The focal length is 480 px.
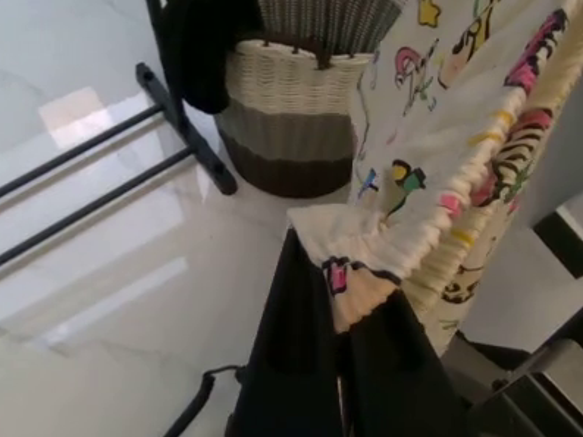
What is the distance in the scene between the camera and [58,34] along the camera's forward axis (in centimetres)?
121.9

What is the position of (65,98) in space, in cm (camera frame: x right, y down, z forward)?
(-53.8, -28.4, 113.8)

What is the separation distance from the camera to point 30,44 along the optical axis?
1.197m

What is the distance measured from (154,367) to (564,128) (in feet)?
3.708

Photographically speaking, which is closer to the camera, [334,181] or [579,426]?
[579,426]

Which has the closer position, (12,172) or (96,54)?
(12,172)

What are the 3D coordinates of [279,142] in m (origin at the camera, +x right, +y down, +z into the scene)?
(-0.022, -0.134, 0.867)

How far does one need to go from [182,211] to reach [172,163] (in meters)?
0.117

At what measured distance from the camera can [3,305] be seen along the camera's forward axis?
2.983 feet

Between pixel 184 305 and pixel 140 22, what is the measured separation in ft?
2.548

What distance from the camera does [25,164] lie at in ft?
3.453

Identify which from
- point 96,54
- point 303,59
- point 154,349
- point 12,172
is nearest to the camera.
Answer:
point 303,59

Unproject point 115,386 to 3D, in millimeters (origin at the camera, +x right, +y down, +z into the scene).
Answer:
(-324, 310, 861)

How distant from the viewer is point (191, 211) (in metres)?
1.037

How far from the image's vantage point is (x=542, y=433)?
1.352ft

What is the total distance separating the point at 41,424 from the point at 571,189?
1.236m

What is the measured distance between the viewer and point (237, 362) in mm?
894

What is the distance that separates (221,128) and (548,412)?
0.712 meters

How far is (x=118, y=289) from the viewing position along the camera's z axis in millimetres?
944

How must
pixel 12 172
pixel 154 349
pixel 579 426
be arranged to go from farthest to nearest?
1. pixel 12 172
2. pixel 154 349
3. pixel 579 426

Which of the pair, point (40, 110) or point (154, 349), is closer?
point (154, 349)

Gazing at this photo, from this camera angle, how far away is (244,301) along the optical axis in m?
0.958

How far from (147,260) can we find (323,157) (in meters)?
0.414
